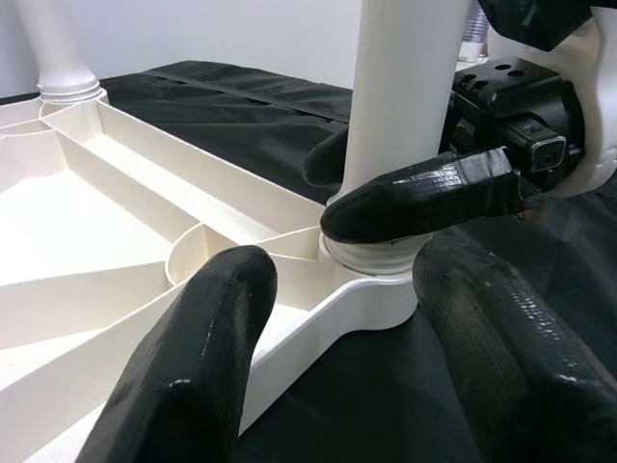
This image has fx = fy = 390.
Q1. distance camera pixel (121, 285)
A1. 17.9 centimetres

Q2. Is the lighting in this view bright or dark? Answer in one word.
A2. Bright

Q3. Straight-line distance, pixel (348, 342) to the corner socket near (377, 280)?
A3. 3.5 centimetres

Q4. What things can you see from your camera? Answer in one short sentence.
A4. I can see black gripper fingers, part of another robot gripper, an off-white plastic piece with ribs and upright tubes, and a dark sheet beneath it.

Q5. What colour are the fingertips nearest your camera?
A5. Black

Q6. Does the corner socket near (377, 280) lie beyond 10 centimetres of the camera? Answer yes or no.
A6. Yes

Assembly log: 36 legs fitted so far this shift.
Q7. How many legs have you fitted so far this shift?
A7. 36 legs

